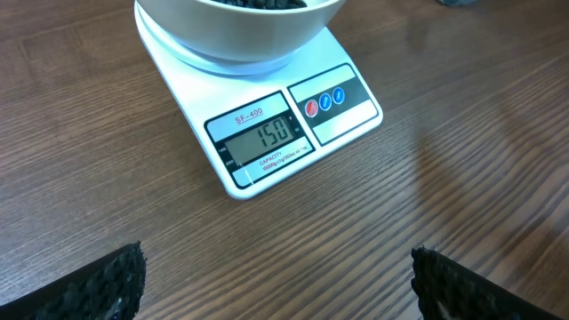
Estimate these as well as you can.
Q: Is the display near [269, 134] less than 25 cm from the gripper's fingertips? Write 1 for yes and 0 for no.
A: 1
